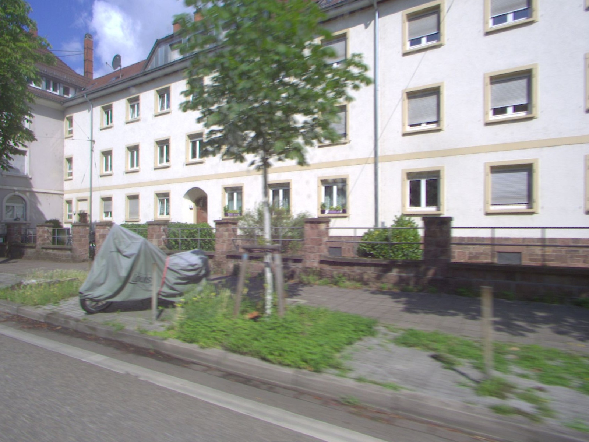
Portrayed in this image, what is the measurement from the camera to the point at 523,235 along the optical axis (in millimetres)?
12215

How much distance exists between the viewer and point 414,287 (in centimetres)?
796

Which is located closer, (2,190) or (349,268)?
(349,268)

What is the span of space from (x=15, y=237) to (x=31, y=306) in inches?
563

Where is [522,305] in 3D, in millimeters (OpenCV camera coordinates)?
(4125, 1477, 6714)

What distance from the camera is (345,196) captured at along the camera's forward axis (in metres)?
15.8

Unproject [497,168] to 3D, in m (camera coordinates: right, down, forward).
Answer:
(6.95, -1.71, 12.75)

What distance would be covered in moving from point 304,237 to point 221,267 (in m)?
2.65

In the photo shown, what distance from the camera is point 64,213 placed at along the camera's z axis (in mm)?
25979

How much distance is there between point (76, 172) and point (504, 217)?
86.5ft

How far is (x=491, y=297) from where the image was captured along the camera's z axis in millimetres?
7183

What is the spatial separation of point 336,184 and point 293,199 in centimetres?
207

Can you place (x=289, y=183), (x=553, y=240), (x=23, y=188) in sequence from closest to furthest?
(x=553, y=240), (x=289, y=183), (x=23, y=188)

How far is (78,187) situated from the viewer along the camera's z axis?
25.2m

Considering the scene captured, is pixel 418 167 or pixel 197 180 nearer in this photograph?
pixel 418 167

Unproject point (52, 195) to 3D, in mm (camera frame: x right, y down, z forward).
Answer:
(-17463, -1768, 25314)

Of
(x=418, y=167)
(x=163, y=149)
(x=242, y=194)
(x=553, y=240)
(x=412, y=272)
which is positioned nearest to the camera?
(x=412, y=272)

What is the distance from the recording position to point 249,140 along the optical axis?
5596 mm

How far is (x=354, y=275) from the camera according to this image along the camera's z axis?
8631mm

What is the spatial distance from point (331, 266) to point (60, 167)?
2520 cm

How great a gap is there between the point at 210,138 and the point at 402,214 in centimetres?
957

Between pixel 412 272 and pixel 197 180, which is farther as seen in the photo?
pixel 197 180

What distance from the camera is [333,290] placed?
329 inches
